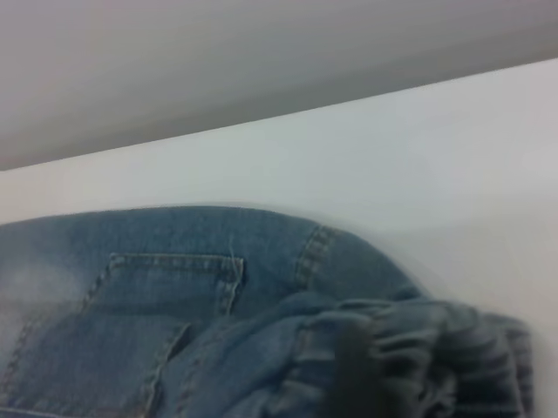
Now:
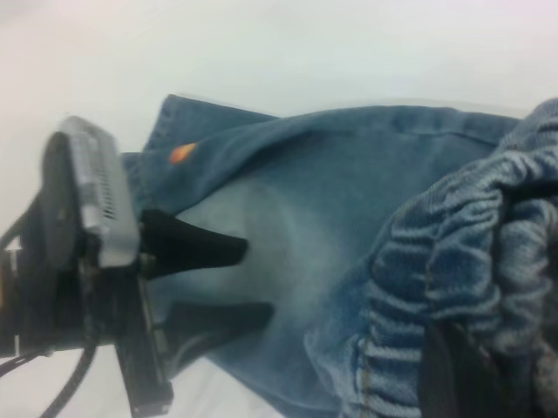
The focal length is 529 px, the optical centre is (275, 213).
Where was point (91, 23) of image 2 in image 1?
out of view
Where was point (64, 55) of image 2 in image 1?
out of view
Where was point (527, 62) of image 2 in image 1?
[255, 177]
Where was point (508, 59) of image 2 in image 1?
[241, 179]
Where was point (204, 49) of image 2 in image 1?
out of view
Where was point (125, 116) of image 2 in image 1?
out of view
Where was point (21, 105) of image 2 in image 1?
out of view
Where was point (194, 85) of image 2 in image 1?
out of view
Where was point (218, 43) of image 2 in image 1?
out of view
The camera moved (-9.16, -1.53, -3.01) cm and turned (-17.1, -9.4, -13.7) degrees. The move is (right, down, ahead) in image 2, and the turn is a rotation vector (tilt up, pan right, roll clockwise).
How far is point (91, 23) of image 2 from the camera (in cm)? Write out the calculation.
Same point in image 1: out of view, so can't triangulate
Estimated depth ≈ 59.5 cm
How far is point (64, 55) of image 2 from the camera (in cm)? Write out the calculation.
Same point in image 1: out of view, so can't triangulate
Estimated depth ≈ 61.2 cm
